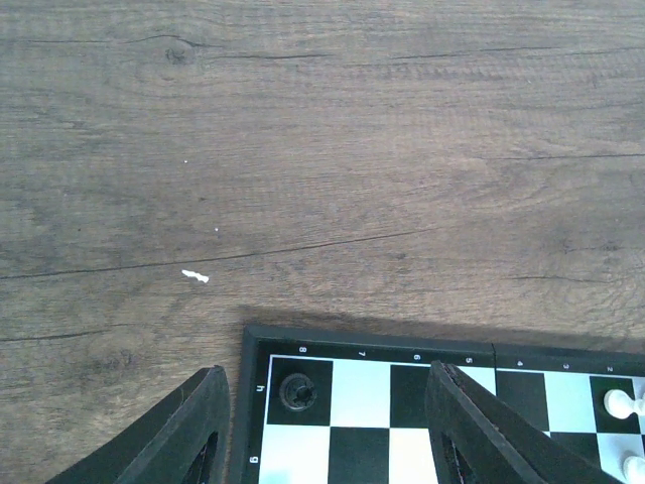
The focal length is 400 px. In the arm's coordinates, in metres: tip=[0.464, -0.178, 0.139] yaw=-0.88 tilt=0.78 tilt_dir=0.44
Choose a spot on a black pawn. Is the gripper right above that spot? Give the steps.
Black pawn: at (296, 388)
Spot straight below the gripper: (279, 381)
Error right in the picture ≈ 0.009 m
Error up in the picture ≈ -0.003 m
Picture right, in the arm's axes = (cos(yaw), sin(yaw)) = (cos(-0.88), sin(-0.88)) = (0.637, -0.771)
Picture up, in the arm's axes = (-sin(yaw), cos(yaw)) = (0.771, 0.637)
Move = error right × picture right + error up × picture up = 0.009 × (0.637, -0.771) + (-0.003) × (0.771, 0.637) = (0.003, -0.009) m
New position = tip + move = (0.464, -0.178) + (0.003, -0.009) = (0.467, -0.187) m
Distance to move = √(0.003² + (-0.009)²) = 0.009 m
Lined up (within 0.02 m)? 0.009 < 0.02, so yes
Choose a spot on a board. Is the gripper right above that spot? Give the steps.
Board: at (361, 434)
Spot straight below the gripper: (279, 381)
Error right in the picture ≈ 0.043 m
Error up in the picture ≈ -0.026 m
Picture right, in the arm's axes = (cos(yaw), sin(yaw)) = (cos(-0.88), sin(-0.88)) = (0.637, -0.771)
Picture up, in the arm's axes = (-sin(yaw), cos(yaw)) = (0.771, 0.637)
Move = error right × picture right + error up × picture up = 0.043 × (0.637, -0.771) + (-0.026) × (0.771, 0.637) = (0.007, -0.050) m
New position = tip + move = (0.464, -0.178) + (0.007, -0.050) = (0.471, -0.228) m
Distance to move = √(0.007² + (-0.050)²) = 0.050 m
Lined up (within 0.02 m)? 0.050 ≥ 0.02, so no
